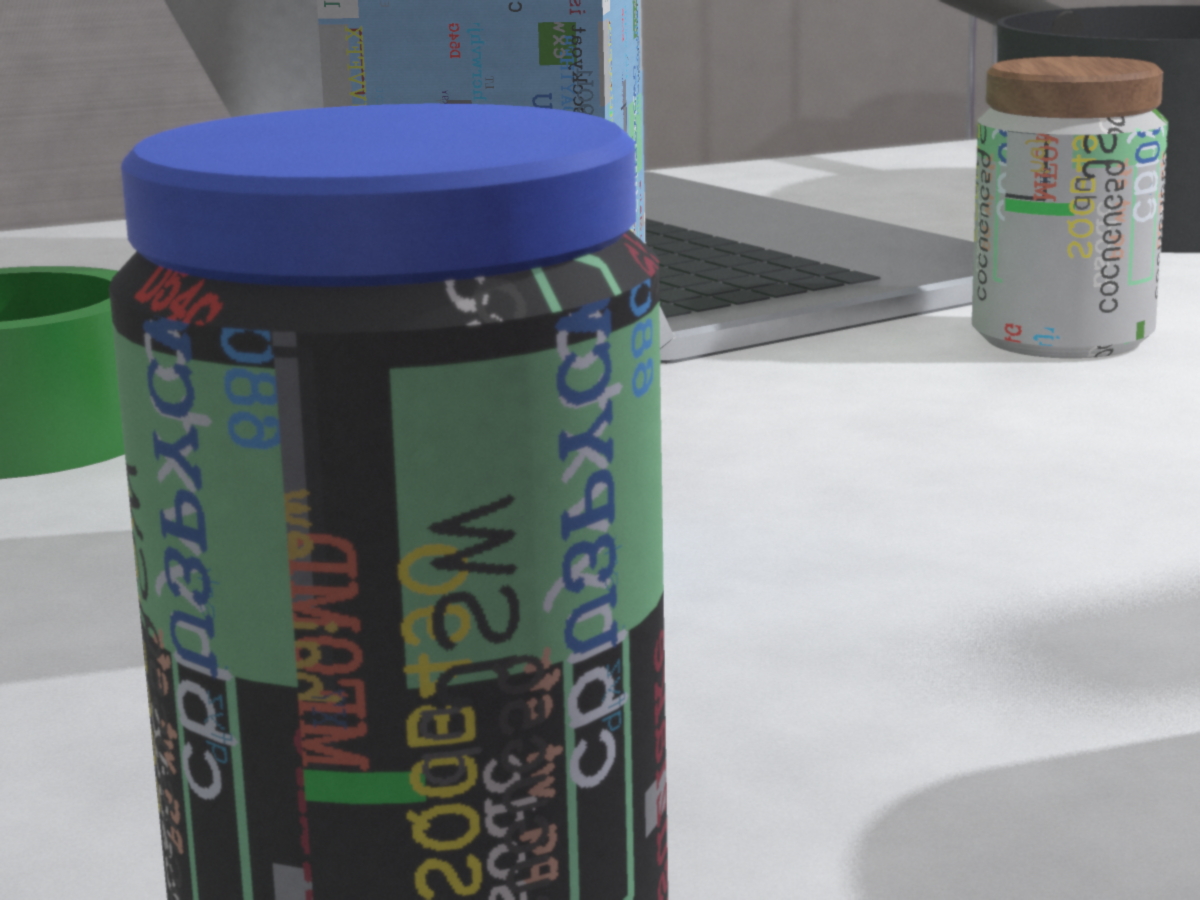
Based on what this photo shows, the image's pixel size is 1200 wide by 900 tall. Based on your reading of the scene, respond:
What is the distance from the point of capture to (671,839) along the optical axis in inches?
16.24

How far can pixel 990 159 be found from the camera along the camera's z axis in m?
0.756

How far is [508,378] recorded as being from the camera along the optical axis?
0.284m

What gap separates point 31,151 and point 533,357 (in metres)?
2.491

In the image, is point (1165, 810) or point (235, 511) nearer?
point (235, 511)

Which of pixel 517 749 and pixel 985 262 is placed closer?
pixel 517 749

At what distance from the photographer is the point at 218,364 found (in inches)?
11.15

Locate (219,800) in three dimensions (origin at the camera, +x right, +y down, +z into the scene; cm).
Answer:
(-5.6, 5.2, 30.7)

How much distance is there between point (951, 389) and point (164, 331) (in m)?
0.474

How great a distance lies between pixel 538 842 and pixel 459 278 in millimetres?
85

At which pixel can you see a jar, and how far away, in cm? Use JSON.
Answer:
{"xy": [1069, 206], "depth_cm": 74.0}

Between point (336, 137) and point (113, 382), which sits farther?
point (113, 382)

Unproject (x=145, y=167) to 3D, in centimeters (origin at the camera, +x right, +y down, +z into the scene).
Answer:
(-6.4, -4.0, 29.2)

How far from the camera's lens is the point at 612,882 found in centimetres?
31.8

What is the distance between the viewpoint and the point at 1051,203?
741 mm

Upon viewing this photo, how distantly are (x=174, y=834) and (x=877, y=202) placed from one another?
2.632 ft

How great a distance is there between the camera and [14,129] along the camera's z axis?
8.621ft

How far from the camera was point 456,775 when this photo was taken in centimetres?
29.7
